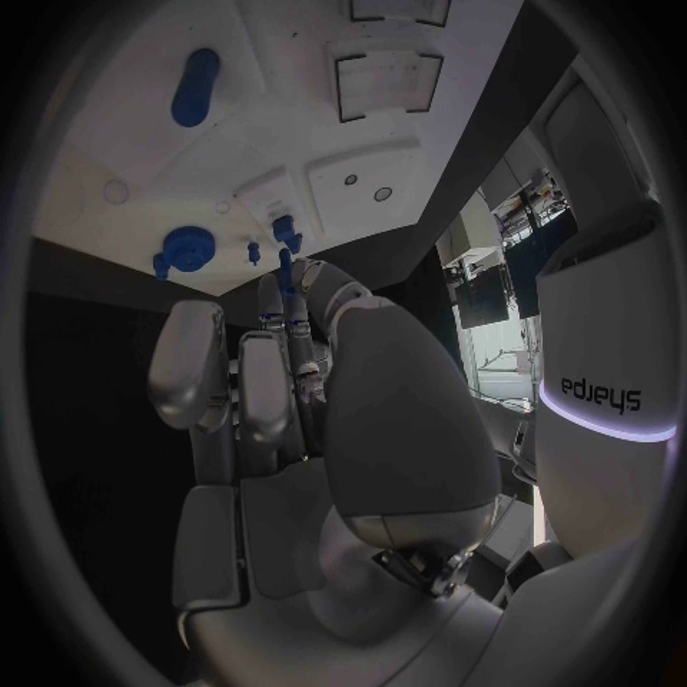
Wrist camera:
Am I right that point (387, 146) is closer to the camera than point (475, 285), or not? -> Yep
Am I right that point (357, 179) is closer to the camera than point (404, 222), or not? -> Yep
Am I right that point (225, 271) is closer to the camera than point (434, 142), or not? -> Nope
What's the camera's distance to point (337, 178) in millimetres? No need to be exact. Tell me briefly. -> 160 mm or so.
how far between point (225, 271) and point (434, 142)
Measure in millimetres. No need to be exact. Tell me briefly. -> Straight line: 299 mm.
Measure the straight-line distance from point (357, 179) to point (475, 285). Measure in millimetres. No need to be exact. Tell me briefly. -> Approximately 1680 mm.
